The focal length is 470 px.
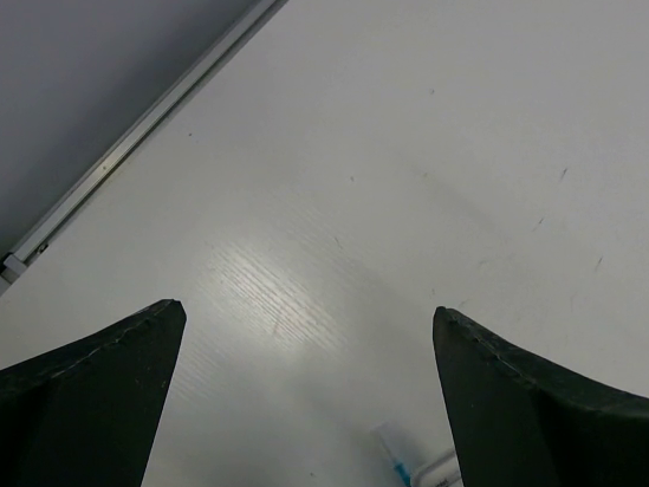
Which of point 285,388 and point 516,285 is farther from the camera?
point 516,285

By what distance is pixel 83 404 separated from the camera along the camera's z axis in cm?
8.9

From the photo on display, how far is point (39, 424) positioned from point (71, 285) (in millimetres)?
315

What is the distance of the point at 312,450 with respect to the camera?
0.345m

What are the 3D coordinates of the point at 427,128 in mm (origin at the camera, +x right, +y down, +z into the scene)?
(92, -103, 419)

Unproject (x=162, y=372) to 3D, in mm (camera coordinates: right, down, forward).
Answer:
(-47, 38, 133)

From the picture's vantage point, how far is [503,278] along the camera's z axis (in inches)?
15.53

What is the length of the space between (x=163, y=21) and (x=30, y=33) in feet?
0.382

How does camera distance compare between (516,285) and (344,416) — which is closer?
(344,416)

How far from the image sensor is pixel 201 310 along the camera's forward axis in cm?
36.0

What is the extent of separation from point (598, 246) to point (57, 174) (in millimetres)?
473

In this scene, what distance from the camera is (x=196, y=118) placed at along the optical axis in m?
0.396

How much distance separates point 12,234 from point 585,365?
0.494m

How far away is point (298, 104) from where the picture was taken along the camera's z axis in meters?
0.410

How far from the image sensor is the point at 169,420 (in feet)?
1.114

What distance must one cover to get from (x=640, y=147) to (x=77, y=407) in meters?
0.512

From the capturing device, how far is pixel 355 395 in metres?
0.358

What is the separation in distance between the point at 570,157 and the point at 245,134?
29.6 cm

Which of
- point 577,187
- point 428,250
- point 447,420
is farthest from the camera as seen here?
point 577,187

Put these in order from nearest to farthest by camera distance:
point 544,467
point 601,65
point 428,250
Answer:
point 544,467 → point 428,250 → point 601,65

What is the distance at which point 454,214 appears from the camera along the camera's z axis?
0.403 m

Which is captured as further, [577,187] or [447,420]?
[577,187]

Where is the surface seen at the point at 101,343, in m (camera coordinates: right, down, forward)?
(-0.050, 0.022, 0.102)
